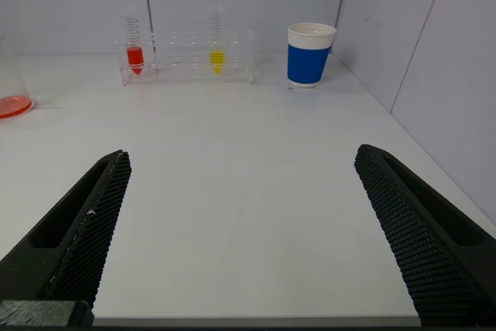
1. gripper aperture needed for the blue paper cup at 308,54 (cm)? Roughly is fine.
Around 6 cm across.
